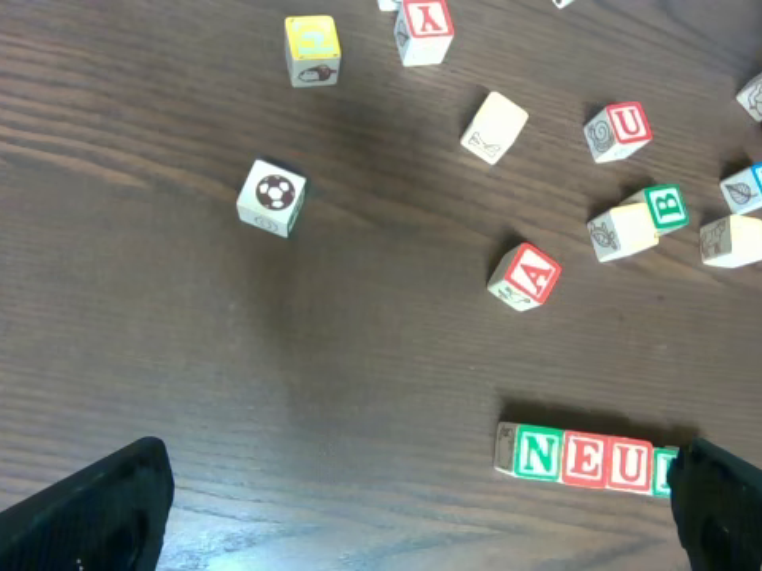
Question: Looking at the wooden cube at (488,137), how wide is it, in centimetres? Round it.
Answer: 3 centimetres

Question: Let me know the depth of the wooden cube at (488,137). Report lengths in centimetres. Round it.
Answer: 34 centimetres

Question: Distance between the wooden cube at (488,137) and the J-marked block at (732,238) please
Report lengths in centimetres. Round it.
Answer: 19 centimetres

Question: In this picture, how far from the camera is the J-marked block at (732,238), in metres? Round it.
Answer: 0.36 metres

